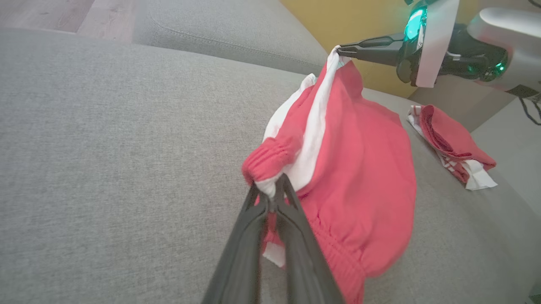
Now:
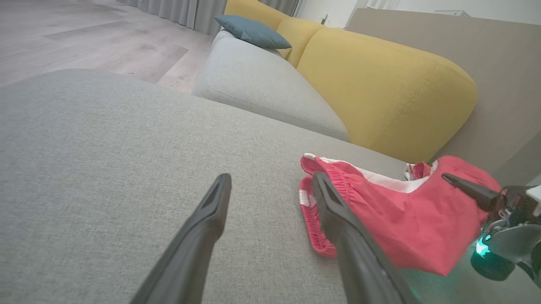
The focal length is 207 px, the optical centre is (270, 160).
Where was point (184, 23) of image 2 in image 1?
out of view
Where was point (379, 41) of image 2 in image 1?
out of view
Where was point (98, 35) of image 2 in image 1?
out of view
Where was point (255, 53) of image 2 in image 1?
out of view
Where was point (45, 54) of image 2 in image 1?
out of view
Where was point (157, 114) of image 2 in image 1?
[88, 95]
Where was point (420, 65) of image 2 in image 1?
out of view
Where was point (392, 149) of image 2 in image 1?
[383, 81]
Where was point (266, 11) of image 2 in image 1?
out of view
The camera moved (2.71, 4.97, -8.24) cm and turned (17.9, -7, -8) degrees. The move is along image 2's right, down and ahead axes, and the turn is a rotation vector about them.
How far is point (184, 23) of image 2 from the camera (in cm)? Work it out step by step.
In image 1: out of view, so can't triangulate
Depth by eye ~ 311.2 cm
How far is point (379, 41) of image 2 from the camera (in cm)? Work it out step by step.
In image 1: out of view, so can't triangulate
Depth by eye ~ 88.0 cm
